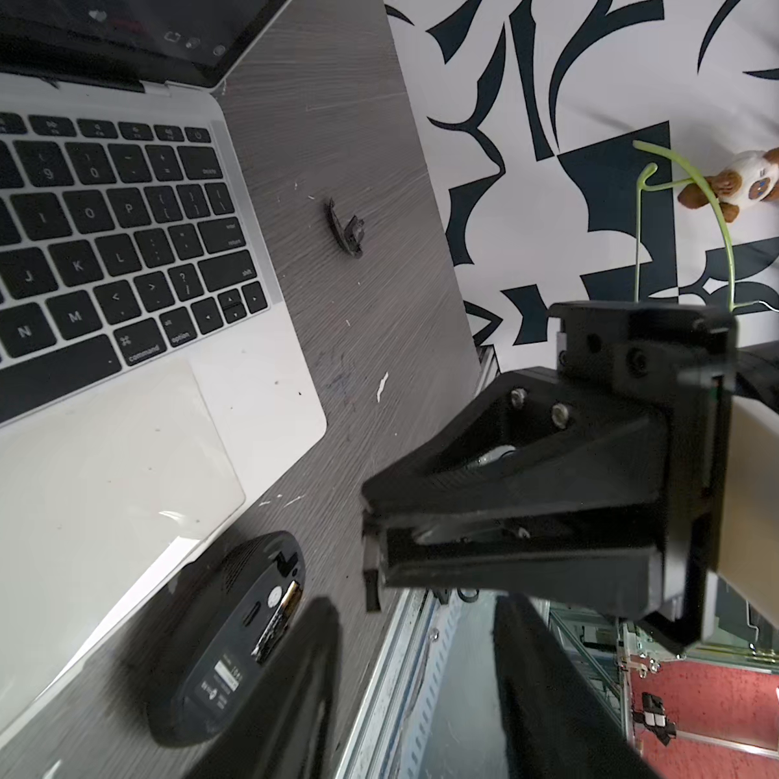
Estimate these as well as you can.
If the gripper moves right in the camera's view, relative to the laptop is it heading toward it or away from it?
(a) away from it (b) toward it
=> a
Where would you grab the laptop, its left or right side, to pull it in toward the middle of the image?
(a) left (b) right
=> b
